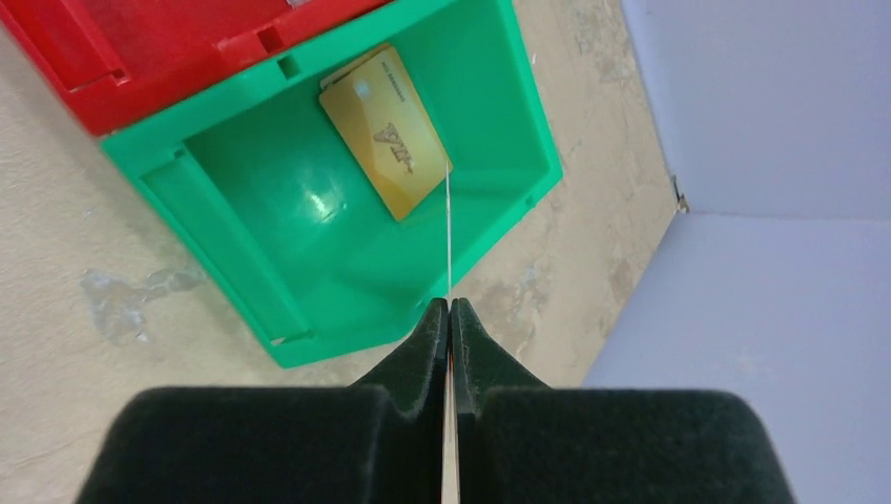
> If someone accidentally deleted half the image and the part of the green bin at [240, 163] survived, which half went, right or left?
right
> Would pulling the green bin at [240, 163] to the right bring it closer to the centre of the photo?
yes
